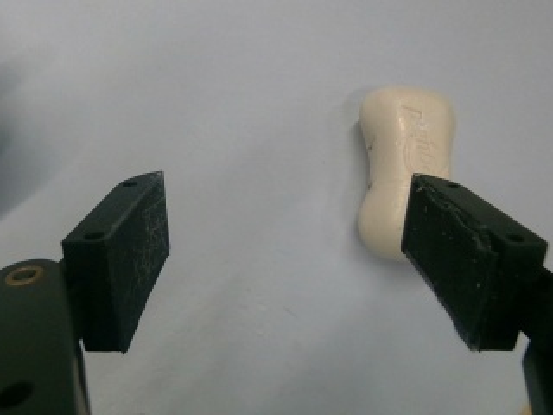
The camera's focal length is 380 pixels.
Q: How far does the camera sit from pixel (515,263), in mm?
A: Around 73 millimeters.
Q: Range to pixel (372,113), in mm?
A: 197 millimeters from the camera.
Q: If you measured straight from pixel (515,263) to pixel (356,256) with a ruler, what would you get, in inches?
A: They're about 4.9 inches apart.
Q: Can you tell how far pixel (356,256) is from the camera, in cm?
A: Somewhere near 19.7 centimeters.
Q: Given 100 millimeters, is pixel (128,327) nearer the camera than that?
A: yes
